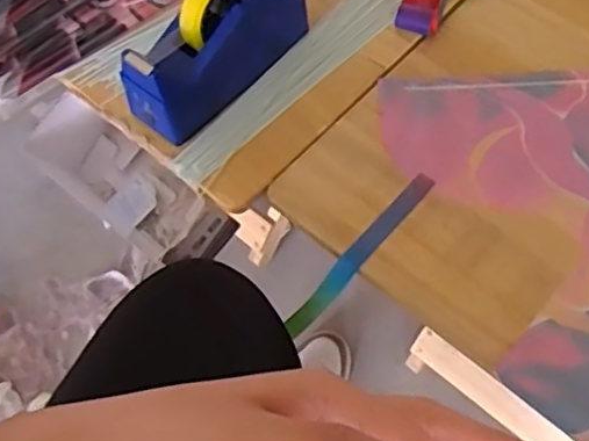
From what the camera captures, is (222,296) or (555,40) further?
(555,40)

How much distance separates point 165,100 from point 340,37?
21.7 centimetres

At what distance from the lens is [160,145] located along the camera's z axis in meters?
0.699

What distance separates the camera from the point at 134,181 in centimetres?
81.4

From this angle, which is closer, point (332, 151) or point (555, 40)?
point (332, 151)

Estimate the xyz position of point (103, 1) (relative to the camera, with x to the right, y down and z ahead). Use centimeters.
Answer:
(-20.8, -24.4, 78.0)

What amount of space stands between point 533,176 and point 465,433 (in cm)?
40.1

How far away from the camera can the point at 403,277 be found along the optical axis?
61.4 centimetres

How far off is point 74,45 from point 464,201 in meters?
0.445

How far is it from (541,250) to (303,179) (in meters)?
0.234

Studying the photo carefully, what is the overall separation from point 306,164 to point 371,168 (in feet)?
0.212

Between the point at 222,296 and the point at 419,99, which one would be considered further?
the point at 419,99

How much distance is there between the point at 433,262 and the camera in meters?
0.616

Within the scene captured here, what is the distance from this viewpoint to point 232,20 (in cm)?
65.7

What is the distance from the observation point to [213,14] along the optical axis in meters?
0.660

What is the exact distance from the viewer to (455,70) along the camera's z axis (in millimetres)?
743

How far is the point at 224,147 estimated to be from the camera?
0.697m

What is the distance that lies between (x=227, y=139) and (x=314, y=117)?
9.1cm

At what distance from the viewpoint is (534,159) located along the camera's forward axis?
66.0 centimetres

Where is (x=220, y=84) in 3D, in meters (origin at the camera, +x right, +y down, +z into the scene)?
(-0.072, -0.137, 0.691)

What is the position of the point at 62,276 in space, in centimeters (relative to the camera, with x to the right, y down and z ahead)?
(-37.6, 8.9, 119.1)
